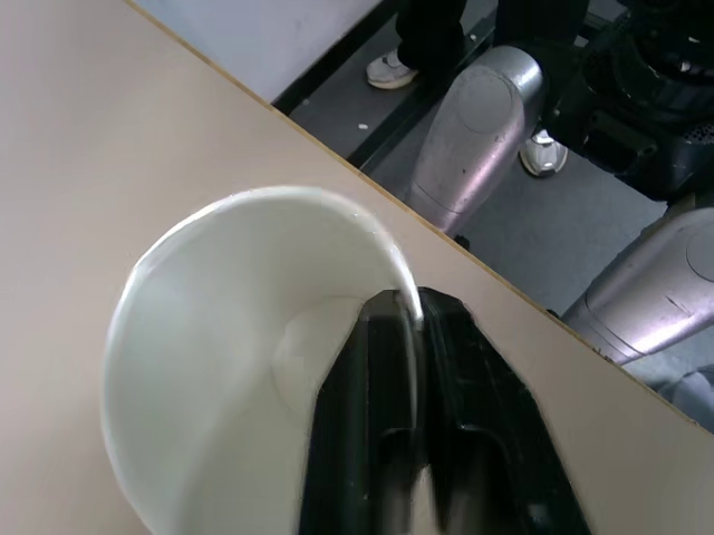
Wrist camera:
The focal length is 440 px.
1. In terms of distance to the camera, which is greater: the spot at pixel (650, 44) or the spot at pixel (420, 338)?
spot at pixel (650, 44)
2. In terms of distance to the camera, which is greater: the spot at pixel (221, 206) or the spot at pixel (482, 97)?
spot at pixel (482, 97)
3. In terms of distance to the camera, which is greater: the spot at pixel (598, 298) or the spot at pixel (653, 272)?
spot at pixel (598, 298)
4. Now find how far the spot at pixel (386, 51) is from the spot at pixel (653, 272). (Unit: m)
0.965
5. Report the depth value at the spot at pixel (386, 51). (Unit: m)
1.142
